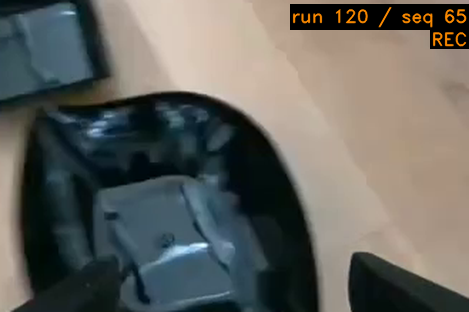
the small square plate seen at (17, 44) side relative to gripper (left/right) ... Left.
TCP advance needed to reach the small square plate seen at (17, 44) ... 4.0 in.
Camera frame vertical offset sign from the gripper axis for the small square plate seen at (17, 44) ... Up.
